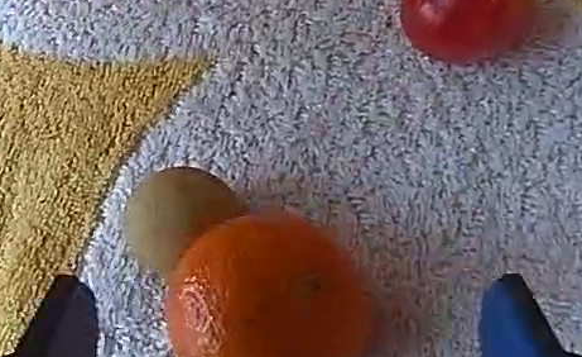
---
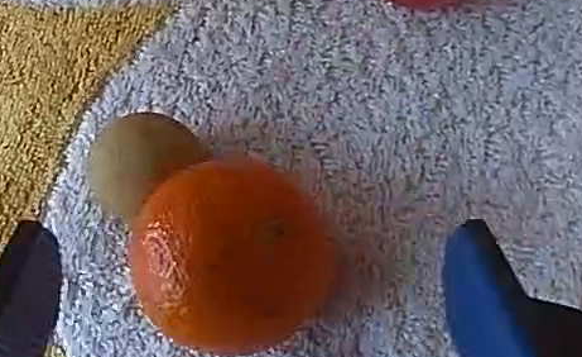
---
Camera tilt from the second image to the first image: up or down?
Up.
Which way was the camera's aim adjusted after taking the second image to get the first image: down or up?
Up.
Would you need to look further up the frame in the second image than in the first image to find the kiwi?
Yes.
